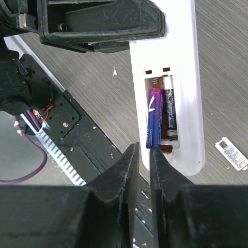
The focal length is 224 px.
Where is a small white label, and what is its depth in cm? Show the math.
Location: (232, 153)
Opposite edges: (220, 140), (246, 169)
Apparent size = sqrt((246 - 220)^2 + (169 - 140)^2) = 39 px
Real size ≈ 6.2 cm
Distance from the camera = focal length * real size / apparent size = 224 * 6.2 / 39 = 35.6 cm
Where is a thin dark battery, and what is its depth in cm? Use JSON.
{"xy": [169, 112], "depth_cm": 15.7}
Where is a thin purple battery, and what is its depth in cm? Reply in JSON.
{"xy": [154, 117], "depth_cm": 15.3}
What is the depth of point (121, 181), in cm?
8.5
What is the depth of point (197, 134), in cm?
15.3
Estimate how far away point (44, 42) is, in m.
0.169
